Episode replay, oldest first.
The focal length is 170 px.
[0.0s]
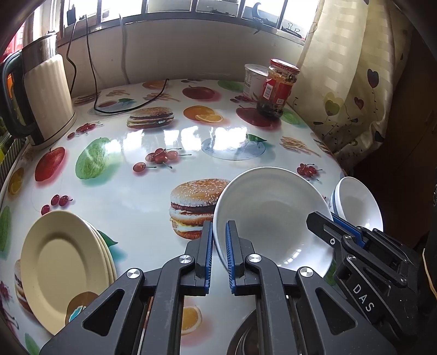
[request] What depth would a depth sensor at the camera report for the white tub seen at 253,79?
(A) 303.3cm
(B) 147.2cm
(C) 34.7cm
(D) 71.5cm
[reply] (C)
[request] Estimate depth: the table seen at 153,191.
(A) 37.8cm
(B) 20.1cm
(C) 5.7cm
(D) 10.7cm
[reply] (B)
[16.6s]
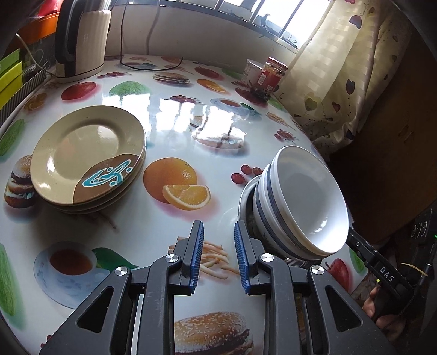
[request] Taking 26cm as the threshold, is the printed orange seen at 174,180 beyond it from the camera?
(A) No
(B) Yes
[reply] (A)
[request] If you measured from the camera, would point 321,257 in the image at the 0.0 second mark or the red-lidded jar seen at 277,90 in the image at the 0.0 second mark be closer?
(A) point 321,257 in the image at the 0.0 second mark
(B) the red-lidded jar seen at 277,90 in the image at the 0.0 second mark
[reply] (A)
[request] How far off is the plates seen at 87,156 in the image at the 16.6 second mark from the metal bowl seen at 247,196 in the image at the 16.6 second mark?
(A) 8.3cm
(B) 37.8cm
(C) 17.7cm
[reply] (C)
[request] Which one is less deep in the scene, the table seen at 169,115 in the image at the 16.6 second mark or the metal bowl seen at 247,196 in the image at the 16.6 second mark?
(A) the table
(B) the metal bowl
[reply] (B)
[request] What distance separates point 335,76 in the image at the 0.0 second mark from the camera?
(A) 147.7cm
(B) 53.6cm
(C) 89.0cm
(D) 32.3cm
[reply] (D)
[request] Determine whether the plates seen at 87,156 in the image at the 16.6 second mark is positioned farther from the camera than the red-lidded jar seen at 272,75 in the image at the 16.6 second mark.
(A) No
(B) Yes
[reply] (A)
